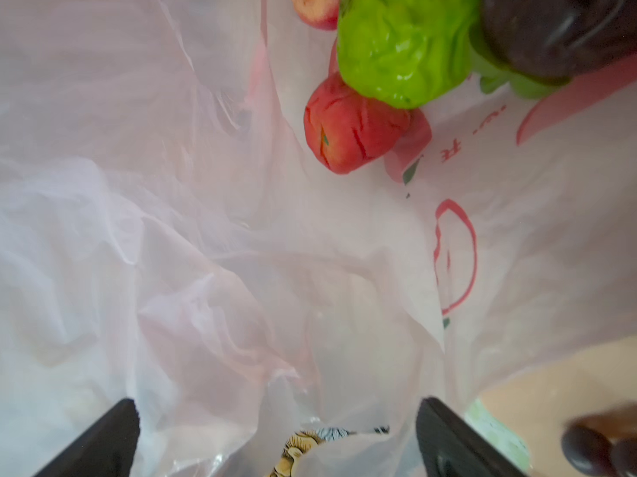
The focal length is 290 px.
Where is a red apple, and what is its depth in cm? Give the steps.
Location: (353, 129)
Opposite edges: (305, 108), (391, 148)
Size in the image = sqrt((391 - 305)**2 + (148 - 108)**2) = 95 px
Physical size ~ 6.9 cm
Depth = focal length * physical size / size in the image = 290 * 6.9 / 95 = 21.1 cm
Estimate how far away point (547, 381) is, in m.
0.127
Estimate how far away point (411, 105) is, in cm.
15.3
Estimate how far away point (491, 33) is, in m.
0.108
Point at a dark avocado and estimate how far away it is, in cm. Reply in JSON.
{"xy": [589, 23], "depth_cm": 8.3}
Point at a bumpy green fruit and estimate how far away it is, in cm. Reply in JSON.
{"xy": [405, 42], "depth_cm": 12.9}
